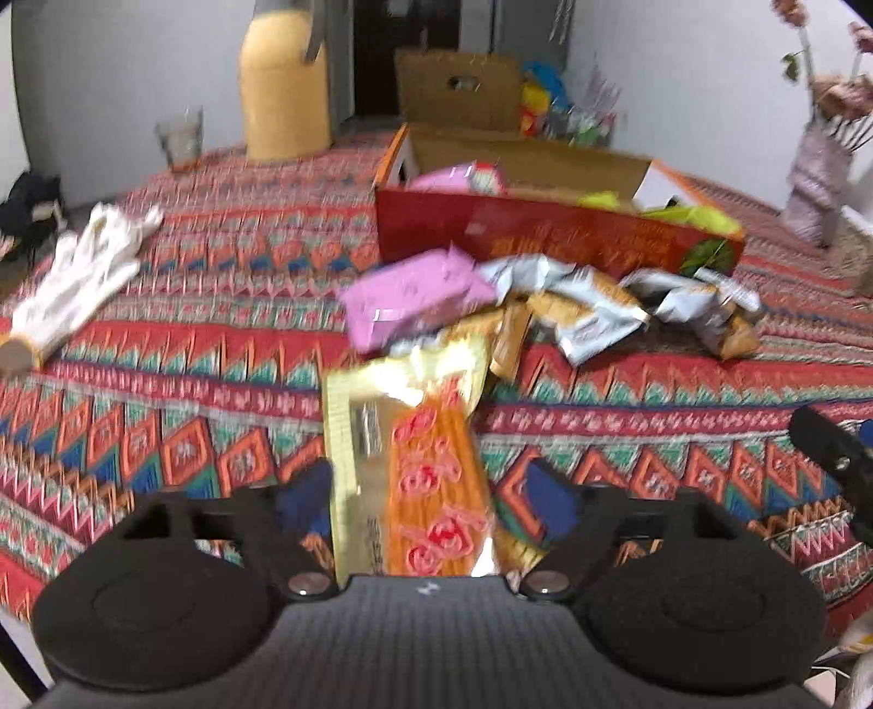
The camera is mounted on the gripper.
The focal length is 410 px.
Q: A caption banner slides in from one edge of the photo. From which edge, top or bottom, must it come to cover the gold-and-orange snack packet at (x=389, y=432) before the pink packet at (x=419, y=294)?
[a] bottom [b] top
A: a
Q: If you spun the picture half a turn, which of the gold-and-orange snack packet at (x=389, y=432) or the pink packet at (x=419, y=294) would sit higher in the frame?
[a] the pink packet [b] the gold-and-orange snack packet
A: b
